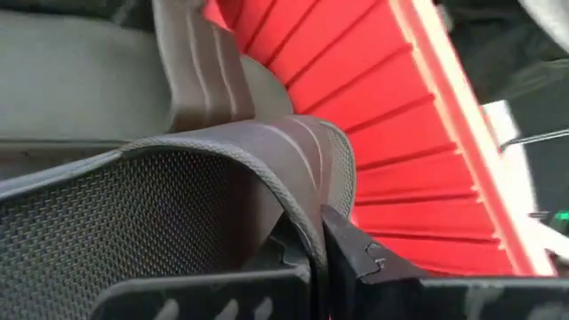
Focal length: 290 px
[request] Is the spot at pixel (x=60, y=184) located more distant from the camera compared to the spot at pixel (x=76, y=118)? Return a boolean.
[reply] false
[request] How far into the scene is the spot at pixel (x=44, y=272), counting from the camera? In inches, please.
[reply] 3.4
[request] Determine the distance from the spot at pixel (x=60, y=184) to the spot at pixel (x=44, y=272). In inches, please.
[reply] 1.1
